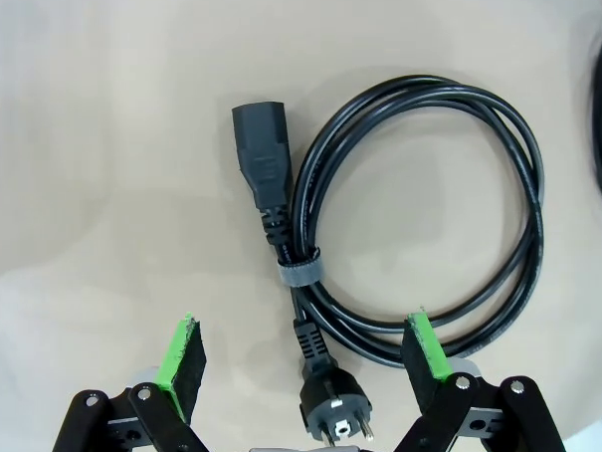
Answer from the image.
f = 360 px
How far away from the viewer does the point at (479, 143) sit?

About 0.173 metres.

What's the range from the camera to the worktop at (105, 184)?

About 0.158 metres.

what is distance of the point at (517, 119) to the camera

About 0.156 metres.

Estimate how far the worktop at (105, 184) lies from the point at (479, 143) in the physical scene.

About 0.191 metres.

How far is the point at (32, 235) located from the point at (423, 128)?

About 0.213 metres.

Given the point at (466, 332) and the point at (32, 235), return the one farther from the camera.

The point at (466, 332).

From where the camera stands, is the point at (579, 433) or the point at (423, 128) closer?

The point at (423, 128).

